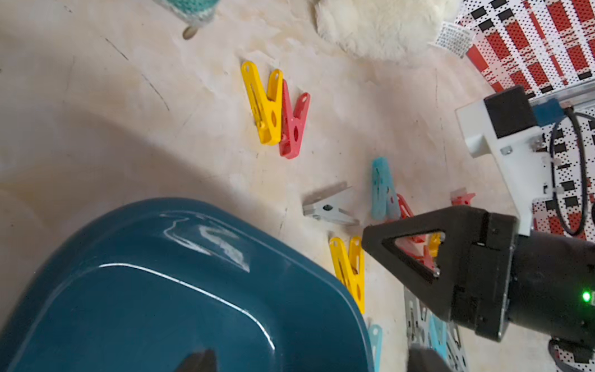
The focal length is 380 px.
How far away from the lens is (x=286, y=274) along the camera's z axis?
18.7 cm

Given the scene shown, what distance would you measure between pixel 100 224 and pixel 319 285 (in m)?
0.105

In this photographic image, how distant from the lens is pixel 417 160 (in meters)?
0.423

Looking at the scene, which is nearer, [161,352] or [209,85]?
[161,352]

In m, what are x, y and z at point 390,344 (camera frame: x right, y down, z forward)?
(0.079, 0.123, 0.325)

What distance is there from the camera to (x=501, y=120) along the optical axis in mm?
244

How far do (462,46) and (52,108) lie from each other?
0.315 metres

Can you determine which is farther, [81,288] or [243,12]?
[243,12]

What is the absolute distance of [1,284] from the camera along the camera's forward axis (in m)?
0.155

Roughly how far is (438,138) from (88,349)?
42.7 centimetres

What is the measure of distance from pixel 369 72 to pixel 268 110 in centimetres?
17.4

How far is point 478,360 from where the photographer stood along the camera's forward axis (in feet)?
1.410

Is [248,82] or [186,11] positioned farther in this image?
[248,82]

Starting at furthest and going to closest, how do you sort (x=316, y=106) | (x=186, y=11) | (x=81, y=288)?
1. (x=316, y=106)
2. (x=81, y=288)
3. (x=186, y=11)

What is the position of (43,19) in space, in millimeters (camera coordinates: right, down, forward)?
(-122, -75, 180)

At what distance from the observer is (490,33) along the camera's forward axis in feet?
2.189

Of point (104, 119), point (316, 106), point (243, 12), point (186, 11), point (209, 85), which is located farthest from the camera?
point (316, 106)

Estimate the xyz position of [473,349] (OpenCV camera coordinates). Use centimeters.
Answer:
(19.5, 16.8, 42.6)

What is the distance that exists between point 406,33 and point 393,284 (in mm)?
211

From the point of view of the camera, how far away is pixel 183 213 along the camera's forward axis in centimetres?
14.2

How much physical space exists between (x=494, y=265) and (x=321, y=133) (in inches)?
6.28

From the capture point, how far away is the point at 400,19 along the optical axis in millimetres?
318

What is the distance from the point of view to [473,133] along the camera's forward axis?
0.827 feet
